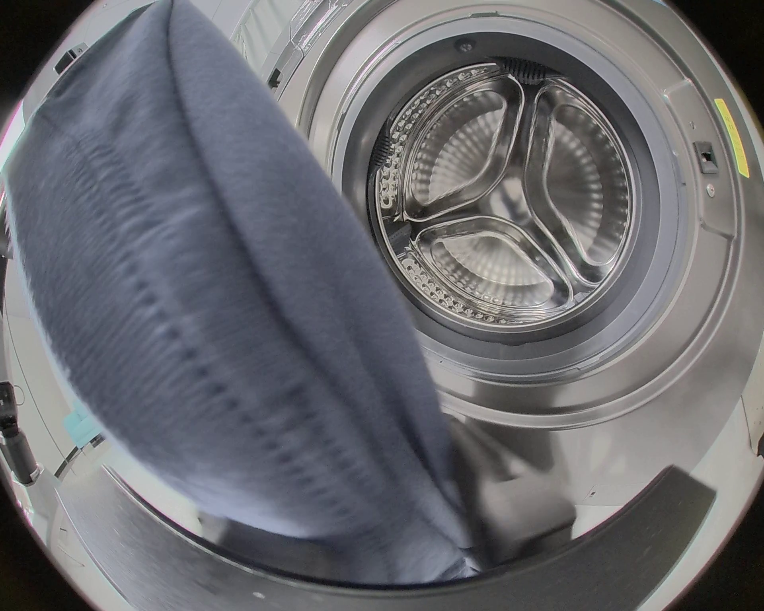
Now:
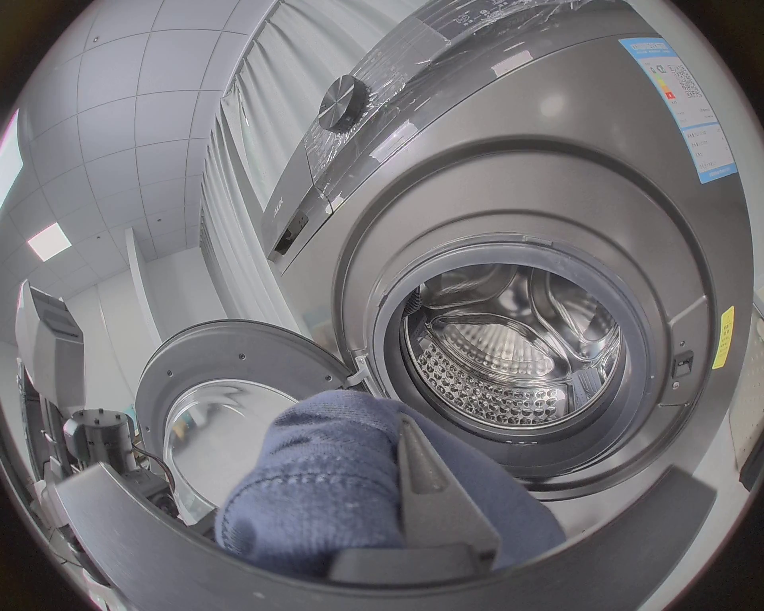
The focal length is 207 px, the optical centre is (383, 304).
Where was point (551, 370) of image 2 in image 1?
[551, 295]
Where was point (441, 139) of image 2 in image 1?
out of view
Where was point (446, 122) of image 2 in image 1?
out of view
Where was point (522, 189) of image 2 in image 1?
out of view
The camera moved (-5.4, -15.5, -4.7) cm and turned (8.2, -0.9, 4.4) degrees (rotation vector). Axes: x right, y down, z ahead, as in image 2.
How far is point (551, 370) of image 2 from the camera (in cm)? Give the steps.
Match in image 1: (551, 295)
Lens distortion: too large to triangulate
Estimated depth ≈ 40.3 cm
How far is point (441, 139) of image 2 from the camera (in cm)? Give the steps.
Match in image 1: out of view, so can't triangulate
Estimated depth ≈ 12.8 cm
